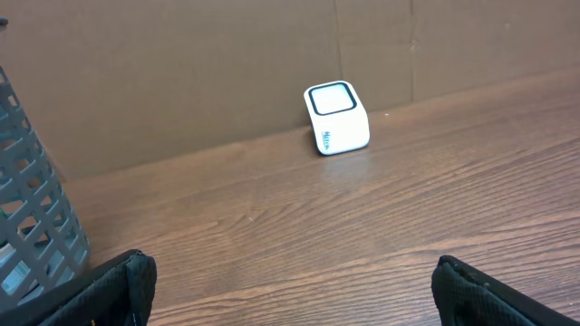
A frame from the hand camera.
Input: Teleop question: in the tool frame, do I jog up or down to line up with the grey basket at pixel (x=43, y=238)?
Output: down
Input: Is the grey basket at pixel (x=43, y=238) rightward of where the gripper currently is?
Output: no
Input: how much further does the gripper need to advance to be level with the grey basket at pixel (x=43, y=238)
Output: 146 millimetres
